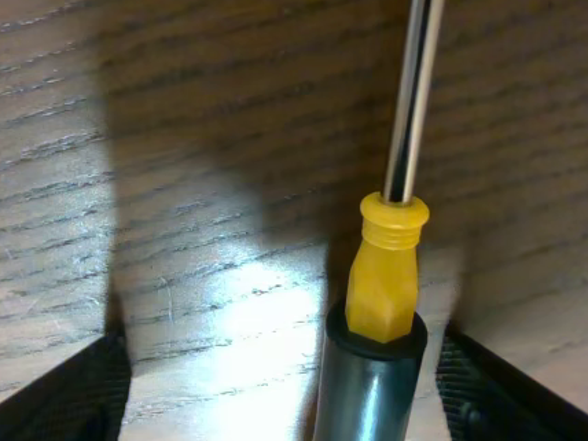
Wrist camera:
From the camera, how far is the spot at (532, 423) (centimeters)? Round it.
~6 cm
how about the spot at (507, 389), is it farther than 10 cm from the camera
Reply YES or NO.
NO
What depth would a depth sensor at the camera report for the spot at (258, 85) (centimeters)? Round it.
~7 cm
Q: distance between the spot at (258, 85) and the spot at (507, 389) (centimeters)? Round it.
~6 cm
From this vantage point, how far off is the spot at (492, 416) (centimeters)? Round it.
~7 cm
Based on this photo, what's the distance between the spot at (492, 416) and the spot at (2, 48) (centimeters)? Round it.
~10 cm
